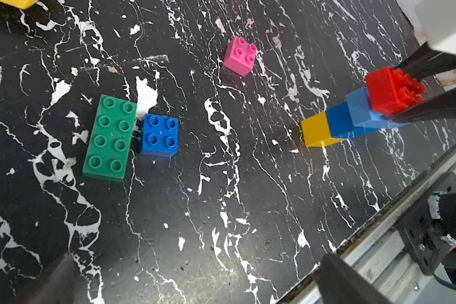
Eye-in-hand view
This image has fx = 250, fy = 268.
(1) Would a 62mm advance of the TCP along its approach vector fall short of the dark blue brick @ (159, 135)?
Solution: yep
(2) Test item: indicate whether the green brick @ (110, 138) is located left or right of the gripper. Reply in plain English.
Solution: Confirmed: left.
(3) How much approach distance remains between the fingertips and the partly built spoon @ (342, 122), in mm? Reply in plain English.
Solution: Around 174mm to go.
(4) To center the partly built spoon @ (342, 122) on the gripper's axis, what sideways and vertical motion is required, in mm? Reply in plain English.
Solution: The in-plane displacement from the gripper axis to the partly built spoon @ (342, 122) amounts to 151mm to the right and 27mm down.
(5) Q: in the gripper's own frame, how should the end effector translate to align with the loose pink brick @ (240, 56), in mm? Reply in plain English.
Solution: 47mm to the right and 25mm up, then it's aligned.
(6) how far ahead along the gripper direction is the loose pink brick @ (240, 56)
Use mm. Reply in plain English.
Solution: About 228mm along the axis.
